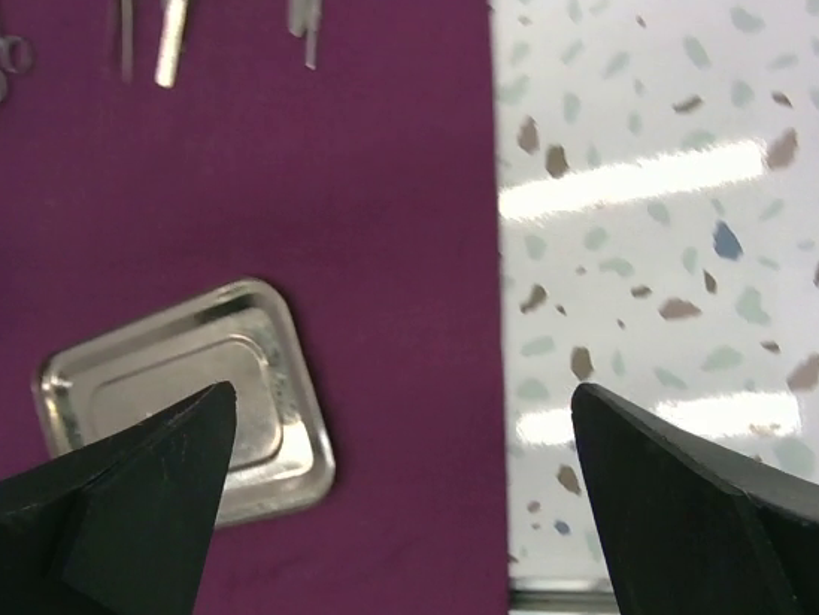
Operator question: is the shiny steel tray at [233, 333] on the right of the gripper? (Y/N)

N.

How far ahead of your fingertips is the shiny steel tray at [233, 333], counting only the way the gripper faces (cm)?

18.2 centimetres from the fingertips.

